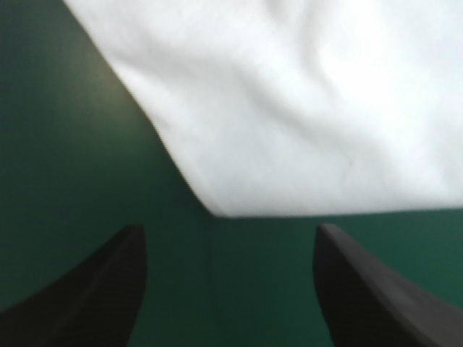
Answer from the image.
(1) How far is the fingertip position from the T-shirt at 290,108?
Solution: 2.2 inches.
